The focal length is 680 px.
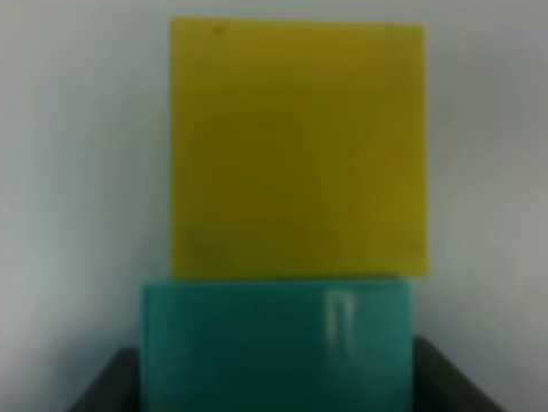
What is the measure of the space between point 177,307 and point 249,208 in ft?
0.063

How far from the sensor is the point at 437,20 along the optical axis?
14.5cm

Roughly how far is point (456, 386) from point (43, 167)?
0.086 m

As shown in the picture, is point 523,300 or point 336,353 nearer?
point 336,353

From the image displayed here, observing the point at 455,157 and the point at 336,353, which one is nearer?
the point at 336,353

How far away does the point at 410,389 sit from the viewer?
0.113m

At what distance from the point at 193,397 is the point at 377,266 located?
3.6 cm

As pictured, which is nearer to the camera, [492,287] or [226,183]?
[226,183]

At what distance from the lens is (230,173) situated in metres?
0.109

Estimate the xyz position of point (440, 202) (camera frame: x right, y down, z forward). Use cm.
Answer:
(3.4, -0.1, 14.2)

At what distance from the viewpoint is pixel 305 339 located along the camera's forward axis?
109 millimetres

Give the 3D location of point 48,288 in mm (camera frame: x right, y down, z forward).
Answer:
(-44, 16, 132)

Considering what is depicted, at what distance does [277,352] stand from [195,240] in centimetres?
2.2

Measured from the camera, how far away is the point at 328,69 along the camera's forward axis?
0.111 metres

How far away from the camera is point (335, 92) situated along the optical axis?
11.1 cm

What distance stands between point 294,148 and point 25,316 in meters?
0.063

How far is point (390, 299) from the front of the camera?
11.1 cm

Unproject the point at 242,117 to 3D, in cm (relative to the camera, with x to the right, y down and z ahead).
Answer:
(-0.5, -1.4, 10.9)

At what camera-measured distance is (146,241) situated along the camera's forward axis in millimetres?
134

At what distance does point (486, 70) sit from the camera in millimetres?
146
